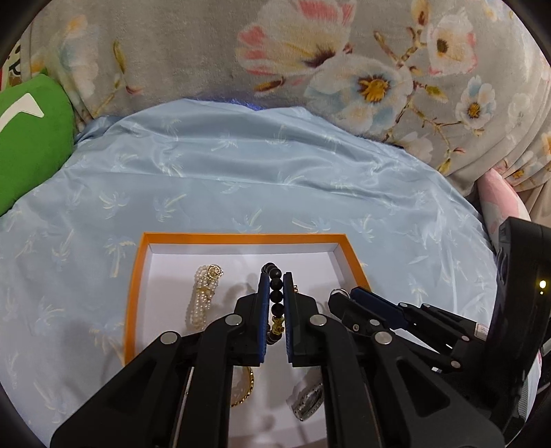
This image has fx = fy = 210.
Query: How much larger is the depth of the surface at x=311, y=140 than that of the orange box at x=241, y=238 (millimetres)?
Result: 120 millimeters
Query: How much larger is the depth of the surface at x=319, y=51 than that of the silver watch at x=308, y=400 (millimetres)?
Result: 142 millimeters
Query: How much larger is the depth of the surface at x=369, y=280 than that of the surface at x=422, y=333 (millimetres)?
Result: 115 millimeters
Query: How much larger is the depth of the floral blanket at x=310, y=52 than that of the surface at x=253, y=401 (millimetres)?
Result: 143 millimeters
